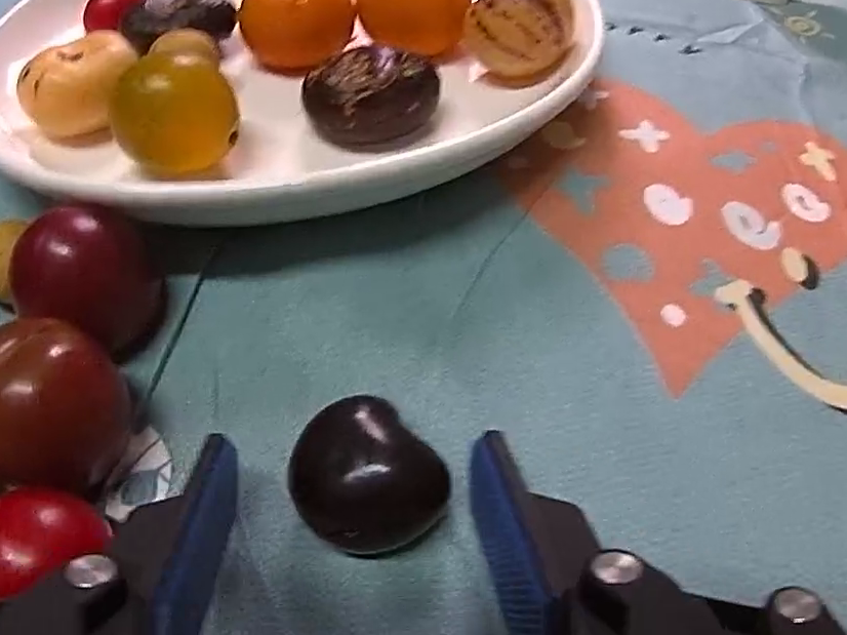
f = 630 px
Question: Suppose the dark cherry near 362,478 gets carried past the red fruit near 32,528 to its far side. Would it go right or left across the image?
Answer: Left

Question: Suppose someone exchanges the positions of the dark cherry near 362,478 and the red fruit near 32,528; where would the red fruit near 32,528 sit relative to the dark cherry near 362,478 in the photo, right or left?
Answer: Right

